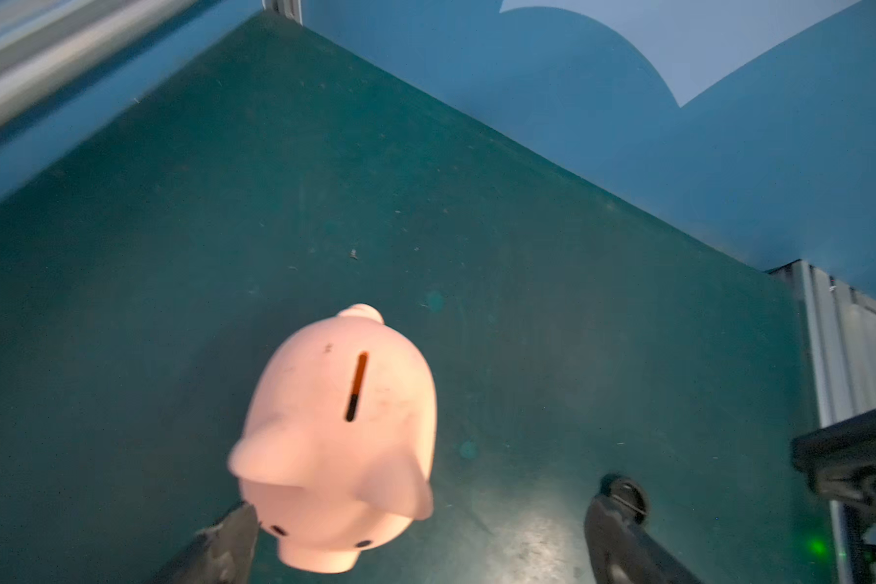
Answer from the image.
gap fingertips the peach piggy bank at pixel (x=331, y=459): 0.057 meters
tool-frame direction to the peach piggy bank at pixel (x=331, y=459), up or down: down
